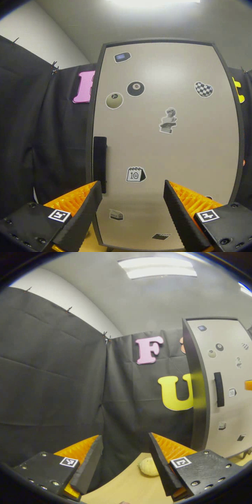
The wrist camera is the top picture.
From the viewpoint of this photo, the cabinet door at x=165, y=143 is 0.27 meters away.
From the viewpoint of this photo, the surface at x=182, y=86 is 0.28 meters away.
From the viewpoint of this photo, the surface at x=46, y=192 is 0.75 meters away.
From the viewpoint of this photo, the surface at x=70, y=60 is 1.84 meters away.
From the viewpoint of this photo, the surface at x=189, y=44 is 0.30 meters away.
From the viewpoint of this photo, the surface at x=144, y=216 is 0.25 meters away.
